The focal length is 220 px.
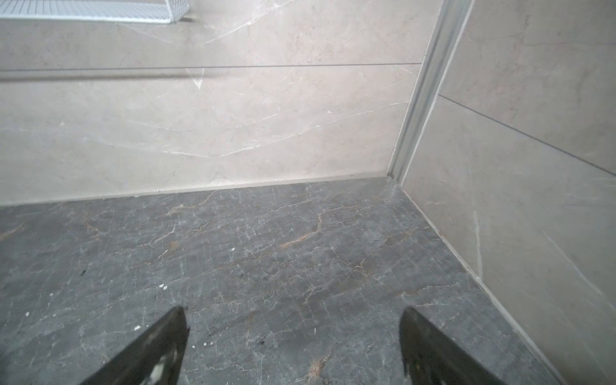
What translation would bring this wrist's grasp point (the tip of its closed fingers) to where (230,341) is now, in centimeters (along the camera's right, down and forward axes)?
(-7.7, 12.3, 17.2)

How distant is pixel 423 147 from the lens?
488 mm

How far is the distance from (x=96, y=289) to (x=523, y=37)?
0.688 m

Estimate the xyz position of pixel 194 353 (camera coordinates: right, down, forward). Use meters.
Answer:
(-0.119, 0.180, 0.257)

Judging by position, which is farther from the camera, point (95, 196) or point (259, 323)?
point (95, 196)

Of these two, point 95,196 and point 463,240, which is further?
point 95,196

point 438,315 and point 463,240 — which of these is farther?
point 463,240

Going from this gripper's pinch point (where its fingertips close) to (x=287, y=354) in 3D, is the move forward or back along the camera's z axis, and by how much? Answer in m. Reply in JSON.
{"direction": "forward", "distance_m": 0.164}

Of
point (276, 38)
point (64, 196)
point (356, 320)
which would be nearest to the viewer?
point (356, 320)

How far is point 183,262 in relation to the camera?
13.69 inches

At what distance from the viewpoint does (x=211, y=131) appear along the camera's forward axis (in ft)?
1.458

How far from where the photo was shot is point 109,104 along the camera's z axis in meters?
0.388

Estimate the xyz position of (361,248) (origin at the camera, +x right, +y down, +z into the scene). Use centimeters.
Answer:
(11.6, 9.2, 37.3)

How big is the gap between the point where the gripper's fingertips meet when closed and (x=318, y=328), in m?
0.221

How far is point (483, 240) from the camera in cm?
37.5

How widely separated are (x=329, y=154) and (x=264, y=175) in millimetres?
164

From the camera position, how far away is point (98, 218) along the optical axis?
415mm

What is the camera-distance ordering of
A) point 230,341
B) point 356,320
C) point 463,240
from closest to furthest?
point 230,341 < point 356,320 < point 463,240

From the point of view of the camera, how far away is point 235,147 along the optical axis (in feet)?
1.546

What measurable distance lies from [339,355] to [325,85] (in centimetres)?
41.7

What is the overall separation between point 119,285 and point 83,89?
0.316 metres

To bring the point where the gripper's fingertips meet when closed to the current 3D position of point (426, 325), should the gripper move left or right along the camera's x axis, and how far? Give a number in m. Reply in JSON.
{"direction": "right", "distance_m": 0.048}

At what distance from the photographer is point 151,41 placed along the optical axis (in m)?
0.347

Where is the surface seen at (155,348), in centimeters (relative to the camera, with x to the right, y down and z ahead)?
(-4.6, 4.9, 7.2)

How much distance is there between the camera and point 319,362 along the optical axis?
9.96 inches

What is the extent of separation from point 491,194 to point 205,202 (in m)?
0.522

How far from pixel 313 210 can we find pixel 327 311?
0.186 meters
